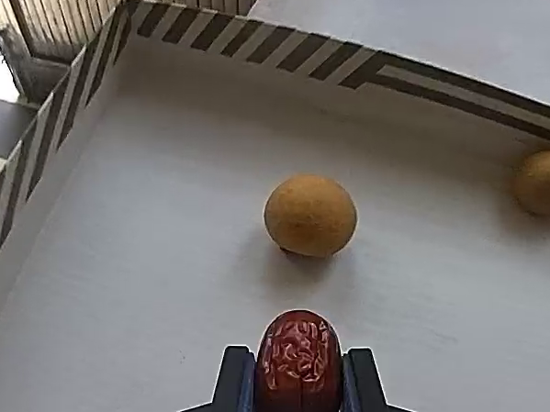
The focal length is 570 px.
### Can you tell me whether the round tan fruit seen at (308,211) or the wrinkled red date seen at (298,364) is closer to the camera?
the wrinkled red date

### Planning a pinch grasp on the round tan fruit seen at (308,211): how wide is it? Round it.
3 centimetres

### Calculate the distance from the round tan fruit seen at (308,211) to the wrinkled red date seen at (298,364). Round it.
7 centimetres

